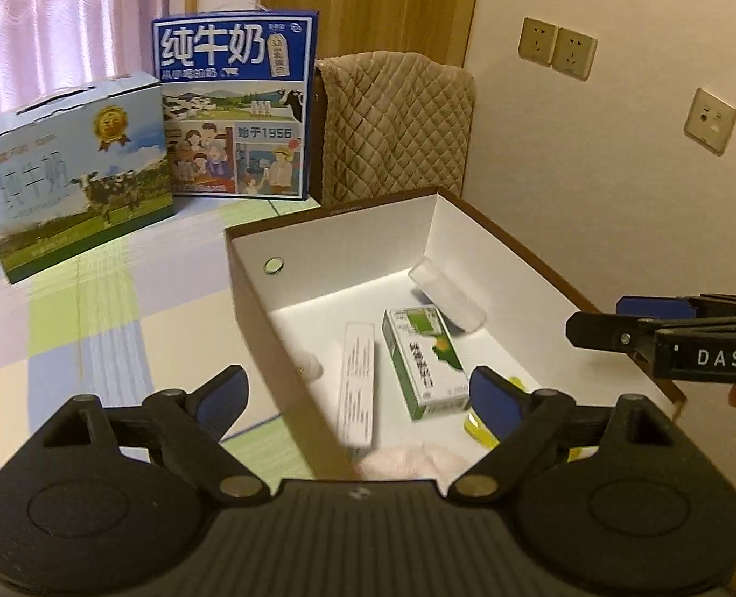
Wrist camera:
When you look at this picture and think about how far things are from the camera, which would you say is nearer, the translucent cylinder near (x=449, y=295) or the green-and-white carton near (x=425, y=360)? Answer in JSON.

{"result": "green-and-white carton"}

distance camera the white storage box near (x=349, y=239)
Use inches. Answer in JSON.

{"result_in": 16.3}

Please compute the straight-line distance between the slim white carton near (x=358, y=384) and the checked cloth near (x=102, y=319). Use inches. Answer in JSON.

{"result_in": 11.7}

